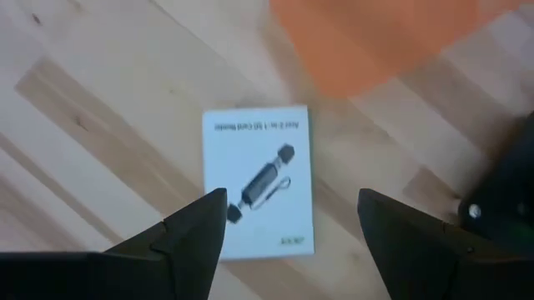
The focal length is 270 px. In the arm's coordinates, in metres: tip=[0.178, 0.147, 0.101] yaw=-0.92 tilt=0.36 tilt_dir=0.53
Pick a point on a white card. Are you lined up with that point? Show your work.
White card: at (259, 179)
Spot straight below the gripper: (275, 174)
Gap right in the image ≈ -0.012 m
Gap up in the image ≈ -0.005 m
Image right, in the arm's axes = (cos(yaw), sin(yaw)) = (cos(-0.92), sin(-0.92)) = (0.606, -0.796)
Image up, in the arm's axes = (-sin(yaw), cos(yaw)) = (0.796, 0.606)
Move = gap right × image right + gap up × image up = -0.012 × (0.606, -0.796) + (-0.005) × (0.796, 0.606) = (-0.011, 0.007) m
Target = tip + move = (0.178, 0.147) + (-0.011, 0.007) = (0.167, 0.154) m
Length of the move = √((-0.011)² + 0.007²) = 0.013 m
Lined up (within 0.02 m)? 0.013 < 0.02, so yes
